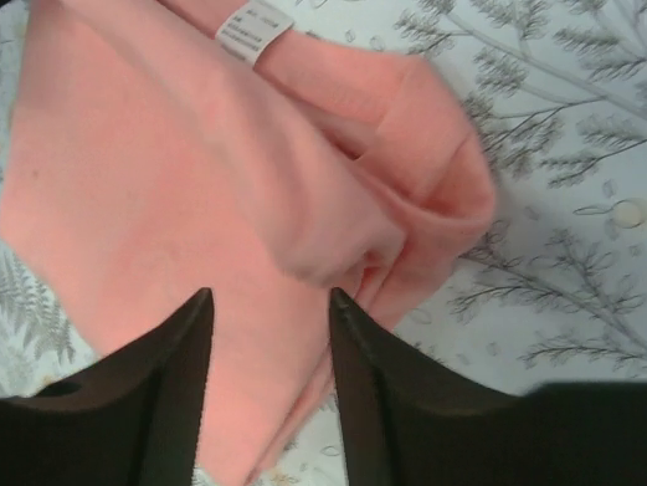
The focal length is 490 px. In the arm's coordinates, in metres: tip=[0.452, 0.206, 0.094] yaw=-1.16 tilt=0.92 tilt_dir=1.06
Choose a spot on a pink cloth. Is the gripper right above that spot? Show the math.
Pink cloth: pixel (176, 169)
Going straight down, the gripper lands at: (338, 271)
Offset right in the image: about -0.102 m
Offset up in the image: about 0.034 m
Image right, in the arm's axes = (cos(yaw), sin(yaw)) = (cos(-1.16), sin(-1.16)) = (0.399, -0.917)
Image up, in the arm's axes = (-sin(yaw), cos(yaw)) = (0.917, 0.399)
Move = offset right * image right + offset up * image up = -0.102 * (0.399, -0.917) + 0.034 * (0.917, 0.399) = (-0.010, 0.107) m
Target = tip + move = (0.452, 0.206) + (-0.010, 0.107) = (0.442, 0.313) m
Distance to move = sqrt((-0.010)^2 + 0.107^2) = 0.107 m
Lined up (within 0.02 m)? 0.107 >= 0.02, so no
